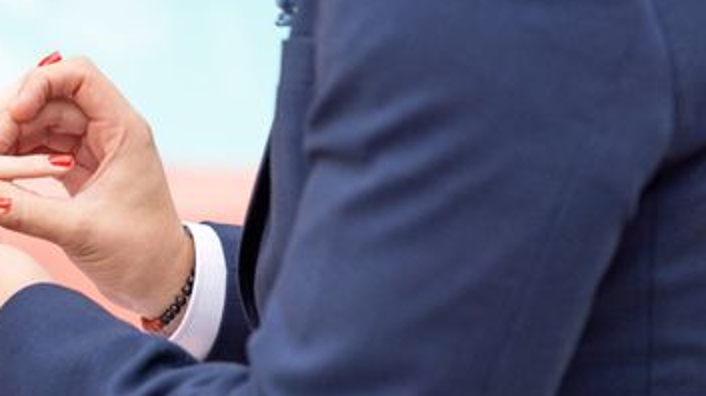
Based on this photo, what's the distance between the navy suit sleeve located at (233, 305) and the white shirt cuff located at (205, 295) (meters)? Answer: 0.02 meters.
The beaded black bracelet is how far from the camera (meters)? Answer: 1.60 meters.
